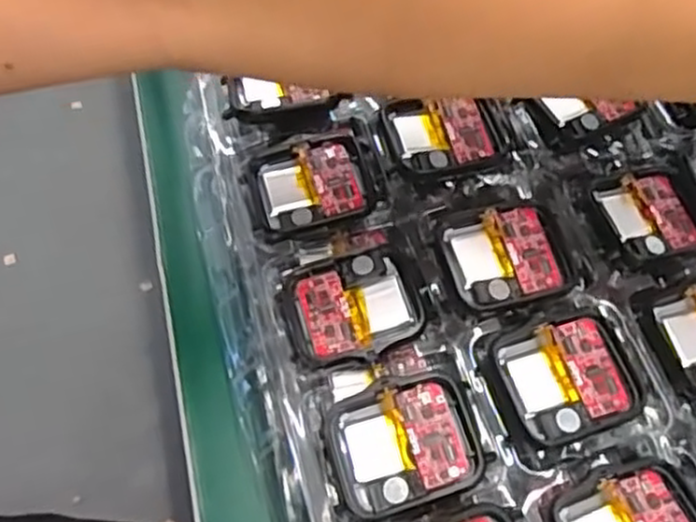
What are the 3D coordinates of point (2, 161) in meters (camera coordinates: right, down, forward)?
(-0.502, -0.147, 1.105)

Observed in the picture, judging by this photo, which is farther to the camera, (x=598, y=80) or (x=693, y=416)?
(x=693, y=416)

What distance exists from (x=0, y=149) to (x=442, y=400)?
3.433 ft

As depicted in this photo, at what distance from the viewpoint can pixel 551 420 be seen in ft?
0.728

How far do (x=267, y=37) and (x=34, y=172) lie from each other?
3.330ft

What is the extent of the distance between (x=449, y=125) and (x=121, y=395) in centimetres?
82.4

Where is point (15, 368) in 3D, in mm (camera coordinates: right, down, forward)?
(-436, 140, 1010)

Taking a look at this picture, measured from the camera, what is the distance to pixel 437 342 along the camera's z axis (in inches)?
9.48

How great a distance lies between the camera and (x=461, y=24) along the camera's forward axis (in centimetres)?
18.0

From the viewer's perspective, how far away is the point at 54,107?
1.119 metres

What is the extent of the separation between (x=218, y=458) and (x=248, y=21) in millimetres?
161

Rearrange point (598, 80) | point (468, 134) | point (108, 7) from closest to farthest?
point (108, 7), point (598, 80), point (468, 134)

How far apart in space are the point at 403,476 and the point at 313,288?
69mm

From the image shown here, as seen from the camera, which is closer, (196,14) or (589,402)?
(196,14)

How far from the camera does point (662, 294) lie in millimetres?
247

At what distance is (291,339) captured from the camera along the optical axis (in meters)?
0.248

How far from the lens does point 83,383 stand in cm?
100.5

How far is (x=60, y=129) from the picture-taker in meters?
1.115

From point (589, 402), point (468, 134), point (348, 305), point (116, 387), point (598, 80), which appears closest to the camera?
point (598, 80)

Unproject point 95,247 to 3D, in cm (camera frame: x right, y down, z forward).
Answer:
(-35.7, -2.0, 107.6)

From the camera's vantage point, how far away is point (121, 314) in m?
1.045

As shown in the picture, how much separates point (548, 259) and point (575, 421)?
56 millimetres

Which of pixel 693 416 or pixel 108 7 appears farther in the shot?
pixel 693 416
